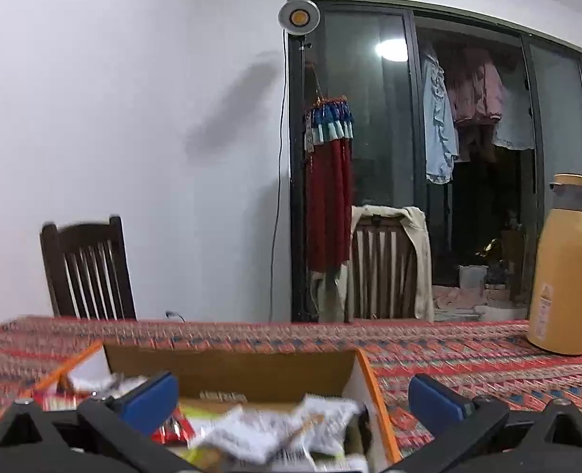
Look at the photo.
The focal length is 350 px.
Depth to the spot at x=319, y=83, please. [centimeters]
The spot at x=319, y=83 sits about 200.6 cm away.
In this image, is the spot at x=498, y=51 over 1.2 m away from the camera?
yes
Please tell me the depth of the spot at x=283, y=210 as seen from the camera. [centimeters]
It's about 194.5 cm away.
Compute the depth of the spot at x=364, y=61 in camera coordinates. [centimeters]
I'd say 199.0 cm.
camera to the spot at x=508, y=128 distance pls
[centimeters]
It's 243.8 cm away.
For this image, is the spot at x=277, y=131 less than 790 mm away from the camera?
no
